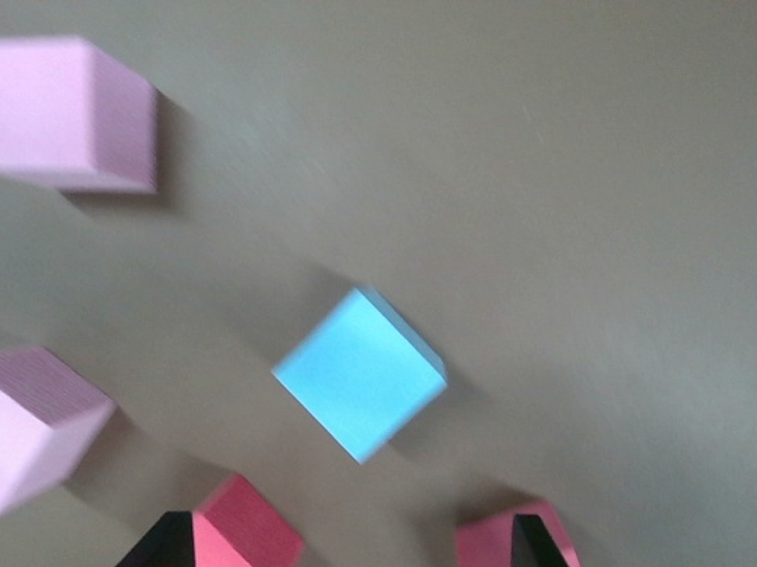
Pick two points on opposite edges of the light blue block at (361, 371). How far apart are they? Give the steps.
Real span ~ 6.1 cm
Opposite edges: (318, 326), (407, 418)
Span in the image = sqrt((407 - 318)**2 + (418 - 326)**2) = 128 px
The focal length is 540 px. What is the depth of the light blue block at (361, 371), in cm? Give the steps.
Depth = focal length * real span / span in the image = 540 * 6.1 / 128 = 25.7 cm
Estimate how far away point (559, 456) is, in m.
0.317
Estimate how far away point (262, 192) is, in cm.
31.2
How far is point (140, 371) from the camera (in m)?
0.330
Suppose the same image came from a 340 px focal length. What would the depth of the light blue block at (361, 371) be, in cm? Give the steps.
Depth = focal length * real span / span in the image = 340 * 6.1 / 128 = 16.2 cm
